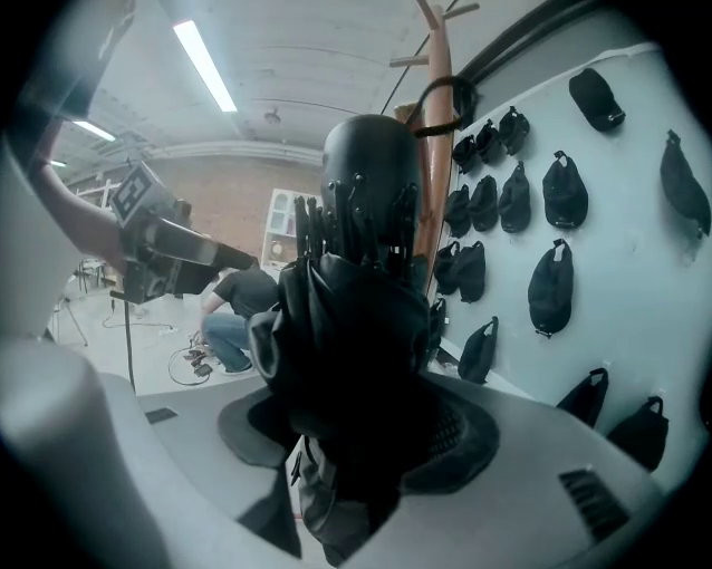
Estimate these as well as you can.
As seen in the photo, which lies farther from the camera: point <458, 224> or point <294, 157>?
Farther: point <294, 157>
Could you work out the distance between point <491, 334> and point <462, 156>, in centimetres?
Just about 87.5cm.
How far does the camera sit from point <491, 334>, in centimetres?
It's 50.8cm away.
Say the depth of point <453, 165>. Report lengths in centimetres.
Estimated at 78.6cm.
